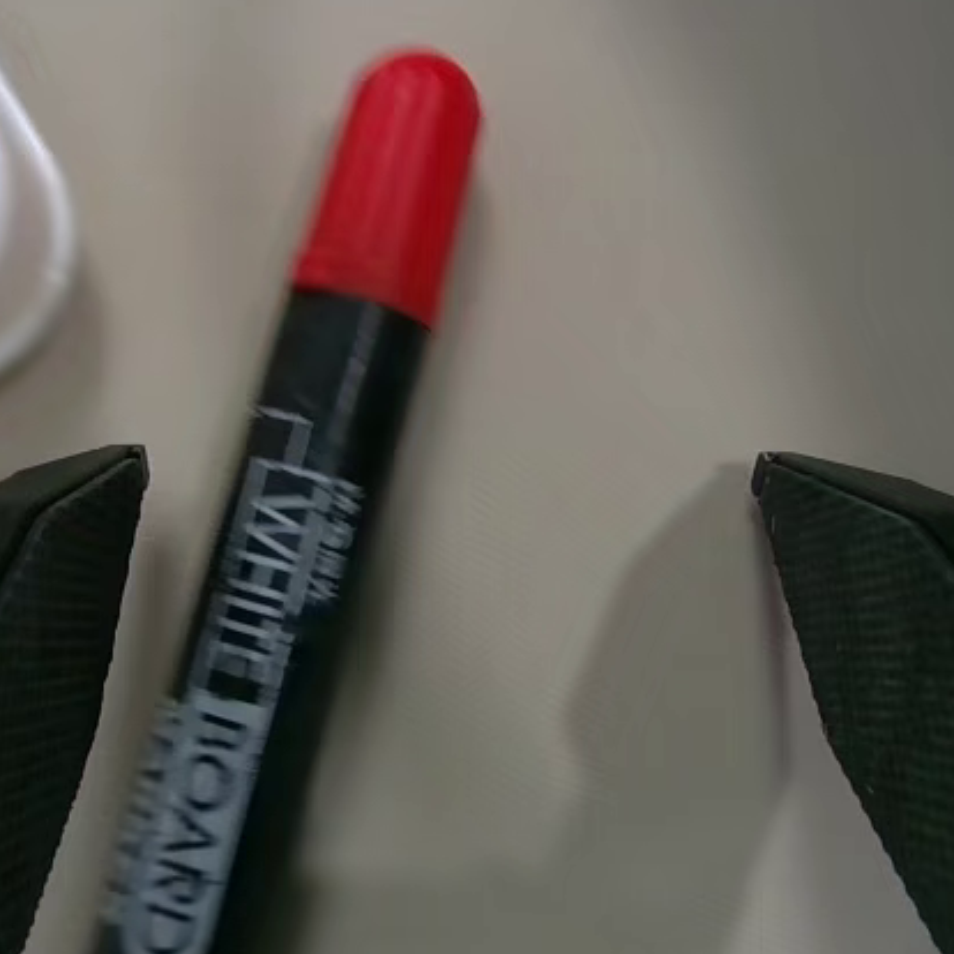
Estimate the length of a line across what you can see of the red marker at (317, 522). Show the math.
Actual span ~ 1.5 cm
Edges: (229, 499), (371, 537)
Span in pixels = sqrt((371 - 229)**2 + (537 - 499)**2) = 147 px
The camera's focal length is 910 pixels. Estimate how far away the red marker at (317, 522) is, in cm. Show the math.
Distance from the camera = focal length * actual span / span in pixels = 910 * 1.5 / 147 = 9.3 cm
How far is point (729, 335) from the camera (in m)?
0.108
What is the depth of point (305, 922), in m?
0.097
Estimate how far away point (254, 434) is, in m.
0.094
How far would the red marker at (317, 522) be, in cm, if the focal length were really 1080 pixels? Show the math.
Distance from the camera = focal length * actual span / span in pixels = 1080 * 1.5 / 147 = 11.0 cm
